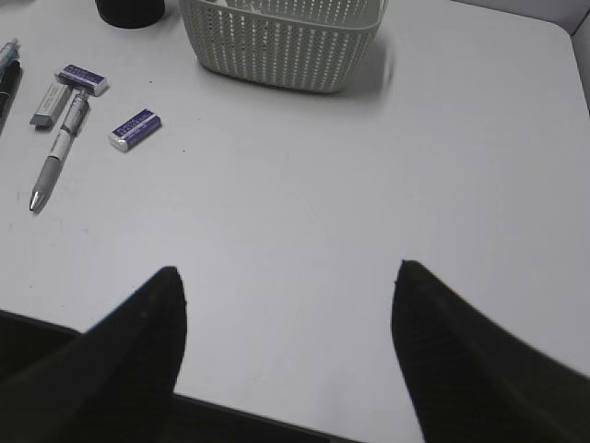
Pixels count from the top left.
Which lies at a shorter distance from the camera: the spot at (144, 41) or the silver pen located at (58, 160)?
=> silver pen located at (58, 160)
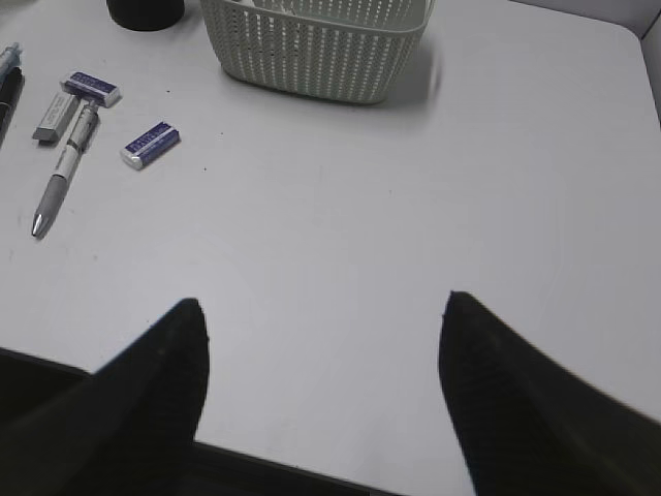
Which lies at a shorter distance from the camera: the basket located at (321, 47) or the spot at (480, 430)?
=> spot at (480, 430)
